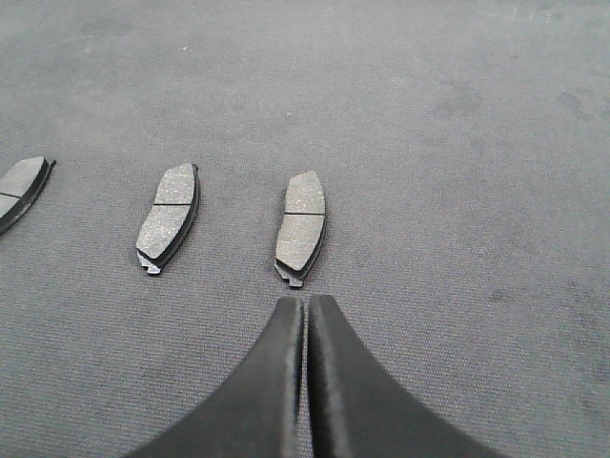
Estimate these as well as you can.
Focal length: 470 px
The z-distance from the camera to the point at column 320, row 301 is 0.114 m.
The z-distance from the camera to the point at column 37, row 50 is 0.579 m.
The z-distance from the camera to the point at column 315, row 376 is 0.088 m.
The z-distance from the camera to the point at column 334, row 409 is 0.071 m.
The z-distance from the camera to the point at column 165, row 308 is 0.342 m.
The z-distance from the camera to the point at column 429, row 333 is 0.319 m.
